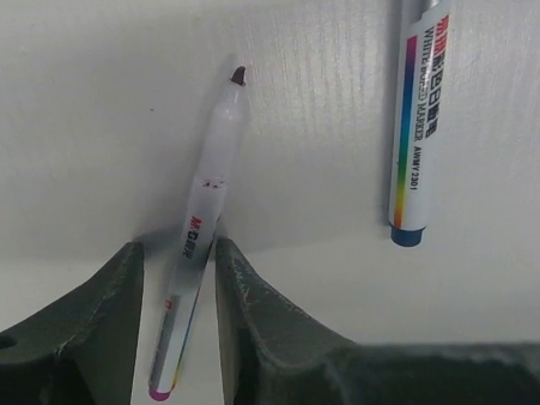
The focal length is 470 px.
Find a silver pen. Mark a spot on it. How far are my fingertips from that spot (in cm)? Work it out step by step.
Where the fingertips would meet: at (179, 249), depth ≈ 14.8 cm
Silver pen: at (217, 149), depth ≈ 12.8 cm
Forward = object depth − fingertip depth = 12.8 − 14.8 = -2.0 cm
Right of the fingertips ≈ 1.2 cm
Down from the fingertips ≈ -3.1 cm
Distance = √(forward² + right² + down²) = √((-2.0)² + 1.2² + (-3.1)²) = 3.9 cm
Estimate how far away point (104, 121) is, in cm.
12.5
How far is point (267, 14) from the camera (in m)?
0.111
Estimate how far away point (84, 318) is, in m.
0.087
